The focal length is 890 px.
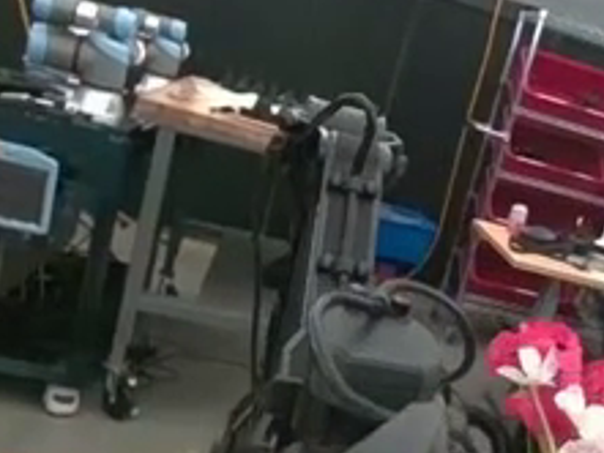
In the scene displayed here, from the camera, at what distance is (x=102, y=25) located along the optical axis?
2.80 metres

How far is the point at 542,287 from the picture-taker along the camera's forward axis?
11.435ft

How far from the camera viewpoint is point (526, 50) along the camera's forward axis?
13.807ft

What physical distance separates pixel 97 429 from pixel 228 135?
0.96 meters

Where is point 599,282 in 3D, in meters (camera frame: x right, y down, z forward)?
(1.086, 0.202, 3.092)

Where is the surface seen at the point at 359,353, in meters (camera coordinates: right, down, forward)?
(0.028, 0.059, 0.414)

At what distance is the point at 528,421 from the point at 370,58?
4.10 metres

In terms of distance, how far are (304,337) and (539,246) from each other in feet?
10.01

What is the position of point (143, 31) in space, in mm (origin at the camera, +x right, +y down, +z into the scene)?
(-466, -604, 2978)

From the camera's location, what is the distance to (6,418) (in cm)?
275.9

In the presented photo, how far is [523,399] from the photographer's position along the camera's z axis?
18.48 inches

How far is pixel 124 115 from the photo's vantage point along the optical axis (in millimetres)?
2800

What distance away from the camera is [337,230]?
571 millimetres

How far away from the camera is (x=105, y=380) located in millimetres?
2986

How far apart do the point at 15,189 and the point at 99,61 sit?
44.6cm

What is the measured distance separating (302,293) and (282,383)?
0.11 metres

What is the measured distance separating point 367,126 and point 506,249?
2.71 metres

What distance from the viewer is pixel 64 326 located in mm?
3032
